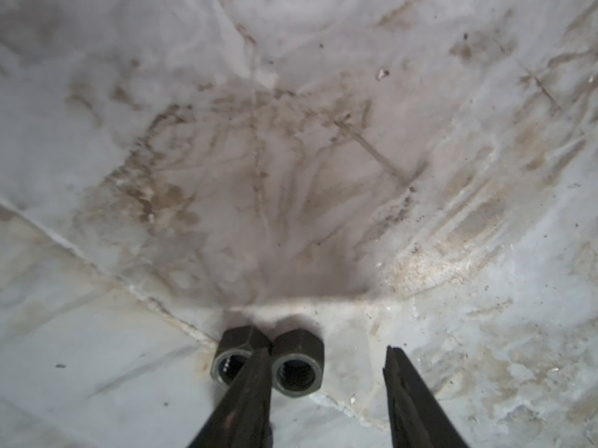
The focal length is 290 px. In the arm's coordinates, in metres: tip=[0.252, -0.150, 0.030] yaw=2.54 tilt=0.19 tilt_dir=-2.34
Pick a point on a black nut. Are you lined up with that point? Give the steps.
Black nut: at (297, 346)
Going straight down, the gripper lands at: (326, 319)
Gap right in the image ≈ -0.010 m
Gap up in the image ≈ -0.006 m
Image right, in the arm's axes = (cos(yaw), sin(yaw)) = (cos(2.54), sin(2.54)) = (-0.824, 0.566)
Image up, in the arm's axes = (-sin(yaw), cos(yaw)) = (-0.566, -0.824)
Move = gap right × image right + gap up × image up = -0.010 × (-0.824, 0.566) + (-0.006) × (-0.566, -0.824) = (0.012, -0.001) m
New position = tip + move = (0.252, -0.150) + (0.012, -0.001) = (0.264, -0.151) m
Distance to move = √(0.012² + (-0.001)²) = 0.012 m
Lined up (within 0.02 m)? 0.012 < 0.02, so yes
